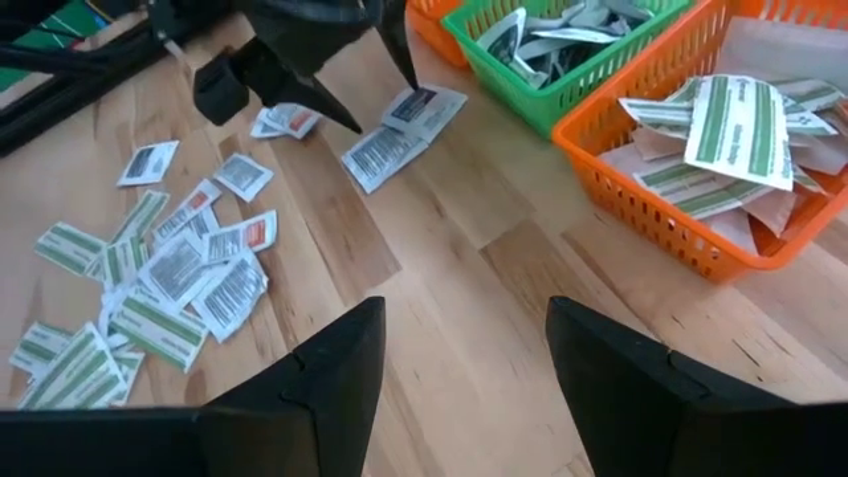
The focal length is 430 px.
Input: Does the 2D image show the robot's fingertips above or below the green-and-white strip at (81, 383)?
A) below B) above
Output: B) above
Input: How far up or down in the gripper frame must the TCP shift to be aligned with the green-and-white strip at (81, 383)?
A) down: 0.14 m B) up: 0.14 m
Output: A) down: 0.14 m
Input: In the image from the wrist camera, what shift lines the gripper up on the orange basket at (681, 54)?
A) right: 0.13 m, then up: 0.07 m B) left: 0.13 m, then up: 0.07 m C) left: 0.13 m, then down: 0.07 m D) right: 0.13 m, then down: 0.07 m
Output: A) right: 0.13 m, then up: 0.07 m
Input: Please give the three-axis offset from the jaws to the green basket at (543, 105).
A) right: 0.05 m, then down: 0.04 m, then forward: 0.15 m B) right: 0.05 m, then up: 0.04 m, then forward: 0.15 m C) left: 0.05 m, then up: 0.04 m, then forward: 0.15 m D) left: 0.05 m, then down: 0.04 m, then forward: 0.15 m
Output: B) right: 0.05 m, then up: 0.04 m, then forward: 0.15 m
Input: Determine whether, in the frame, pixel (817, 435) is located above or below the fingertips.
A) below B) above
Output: A) below
